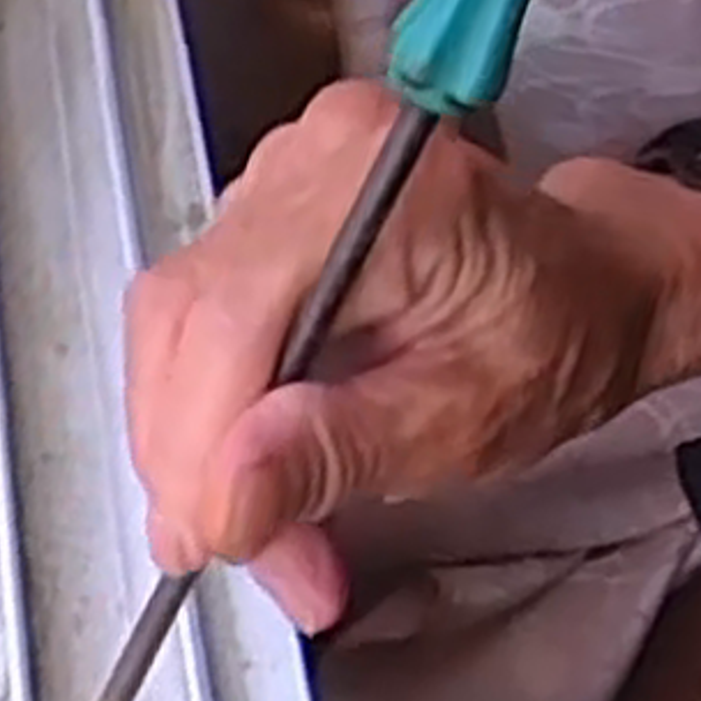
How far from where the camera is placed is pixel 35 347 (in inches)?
17.50

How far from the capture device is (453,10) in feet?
0.829

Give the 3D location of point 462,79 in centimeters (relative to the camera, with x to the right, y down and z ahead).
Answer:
(1.7, -4.1, 25.9)

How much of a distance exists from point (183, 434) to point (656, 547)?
42.7cm

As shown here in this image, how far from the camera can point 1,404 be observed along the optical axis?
43.4 cm

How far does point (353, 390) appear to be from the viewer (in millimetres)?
295

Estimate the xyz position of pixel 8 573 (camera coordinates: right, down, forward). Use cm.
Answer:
(-7.8, 5.1, 40.5)

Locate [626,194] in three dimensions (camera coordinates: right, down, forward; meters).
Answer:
(0.059, -0.033, 0.372)

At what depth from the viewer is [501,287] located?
30.7cm

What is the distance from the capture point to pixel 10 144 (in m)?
0.490

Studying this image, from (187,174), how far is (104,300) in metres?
0.042

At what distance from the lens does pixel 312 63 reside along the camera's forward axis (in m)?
0.656

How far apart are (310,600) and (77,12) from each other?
23.2 cm

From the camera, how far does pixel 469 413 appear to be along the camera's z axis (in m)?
0.302

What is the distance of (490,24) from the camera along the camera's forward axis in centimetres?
25.5
